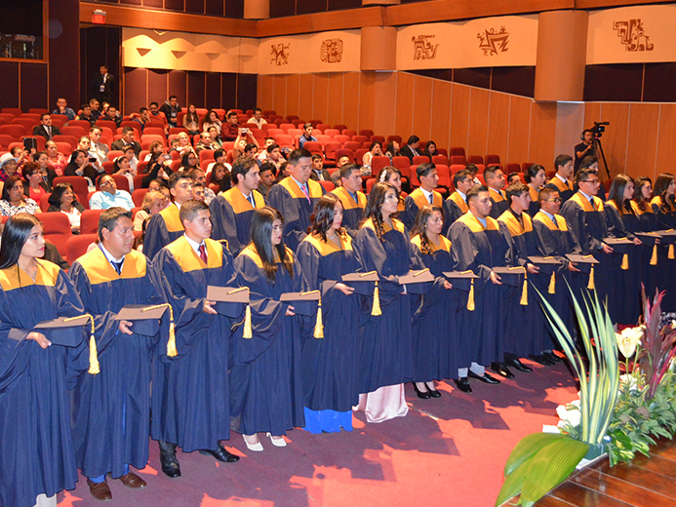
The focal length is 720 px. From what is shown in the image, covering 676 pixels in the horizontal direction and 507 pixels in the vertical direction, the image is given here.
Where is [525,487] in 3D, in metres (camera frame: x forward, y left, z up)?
(2.63, -0.67, -0.84)

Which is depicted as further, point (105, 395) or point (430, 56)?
point (430, 56)

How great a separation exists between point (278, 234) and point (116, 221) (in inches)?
41.1

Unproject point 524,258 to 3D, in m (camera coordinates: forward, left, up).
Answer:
(6.35, -1.61, -0.05)

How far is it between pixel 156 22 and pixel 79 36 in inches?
94.3

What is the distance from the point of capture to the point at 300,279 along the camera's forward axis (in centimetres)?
471

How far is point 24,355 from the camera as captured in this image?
3.47 meters

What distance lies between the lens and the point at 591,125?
45.9 ft

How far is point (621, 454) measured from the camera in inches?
115

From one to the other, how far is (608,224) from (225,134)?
355 inches

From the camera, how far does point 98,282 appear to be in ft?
12.6

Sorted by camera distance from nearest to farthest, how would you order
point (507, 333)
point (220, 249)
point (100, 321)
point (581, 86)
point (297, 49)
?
point (100, 321) < point (220, 249) < point (507, 333) < point (581, 86) < point (297, 49)

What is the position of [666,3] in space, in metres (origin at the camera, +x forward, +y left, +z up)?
(12.56, -5.58, 4.26)

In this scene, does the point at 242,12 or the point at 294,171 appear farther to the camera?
the point at 242,12

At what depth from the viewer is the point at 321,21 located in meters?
18.3

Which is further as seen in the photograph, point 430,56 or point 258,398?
point 430,56

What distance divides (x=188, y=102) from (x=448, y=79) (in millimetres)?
7350

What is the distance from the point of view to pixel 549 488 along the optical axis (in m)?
2.62

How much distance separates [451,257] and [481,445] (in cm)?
158

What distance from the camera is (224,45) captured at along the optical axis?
1992 centimetres

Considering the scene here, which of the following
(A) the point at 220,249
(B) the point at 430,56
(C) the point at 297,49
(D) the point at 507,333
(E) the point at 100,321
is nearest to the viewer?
(E) the point at 100,321

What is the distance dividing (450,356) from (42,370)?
10.7 feet

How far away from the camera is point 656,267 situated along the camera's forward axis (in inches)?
304
